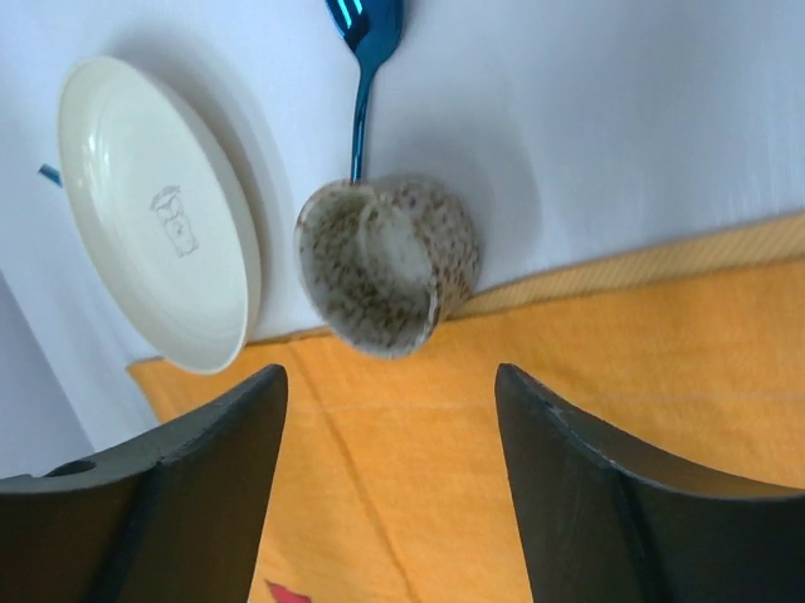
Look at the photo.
[INFO] the blue spoon fingertip range: 5.0 inches
[INFO] jaw tips to the plate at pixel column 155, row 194 forward along the gripper's axis: 7.2 inches
[INFO] the speckled cup distance (gripper tips): 3.3 inches
